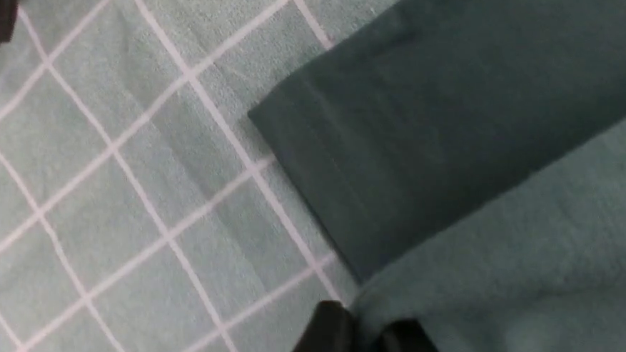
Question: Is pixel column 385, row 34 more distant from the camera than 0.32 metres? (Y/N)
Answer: N

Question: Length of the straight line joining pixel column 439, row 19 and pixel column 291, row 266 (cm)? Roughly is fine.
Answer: The distance is about 10 centimetres.

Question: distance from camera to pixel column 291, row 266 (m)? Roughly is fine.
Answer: I'd say 0.22 metres.

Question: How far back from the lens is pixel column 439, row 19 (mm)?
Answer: 185 millimetres from the camera.

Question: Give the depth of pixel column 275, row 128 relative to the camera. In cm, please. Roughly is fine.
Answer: Depth: 22 centimetres.

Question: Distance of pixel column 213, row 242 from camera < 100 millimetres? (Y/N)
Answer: N

